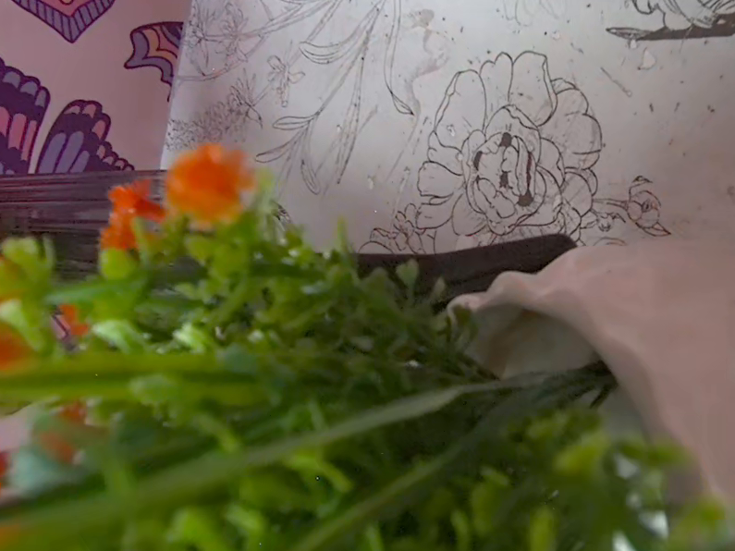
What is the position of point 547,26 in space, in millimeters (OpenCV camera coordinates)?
(79, -103, 262)

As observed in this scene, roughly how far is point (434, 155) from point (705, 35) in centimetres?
14.7

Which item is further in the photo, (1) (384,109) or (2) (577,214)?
(1) (384,109)

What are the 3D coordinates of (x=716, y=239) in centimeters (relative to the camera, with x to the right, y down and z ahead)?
(12.4, -1.2, 20.0)

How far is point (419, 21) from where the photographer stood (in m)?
0.330

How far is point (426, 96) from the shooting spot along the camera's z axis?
0.325 metres

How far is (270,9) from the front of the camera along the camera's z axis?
44.9 centimetres

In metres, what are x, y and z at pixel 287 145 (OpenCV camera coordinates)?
(-0.046, -0.079, 0.429)

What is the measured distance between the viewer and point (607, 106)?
237mm

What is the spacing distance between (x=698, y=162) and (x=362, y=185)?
0.658 feet

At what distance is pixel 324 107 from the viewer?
0.396m

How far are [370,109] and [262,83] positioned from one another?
0.403 ft

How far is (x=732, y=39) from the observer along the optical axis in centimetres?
19.6

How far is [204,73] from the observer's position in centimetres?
52.5

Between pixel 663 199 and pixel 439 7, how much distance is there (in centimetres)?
16.0

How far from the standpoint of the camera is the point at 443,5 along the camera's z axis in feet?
1.035

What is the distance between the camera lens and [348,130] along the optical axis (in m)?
0.379

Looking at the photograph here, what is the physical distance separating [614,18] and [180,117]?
0.404 meters

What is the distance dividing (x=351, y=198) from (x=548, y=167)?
14.1 centimetres
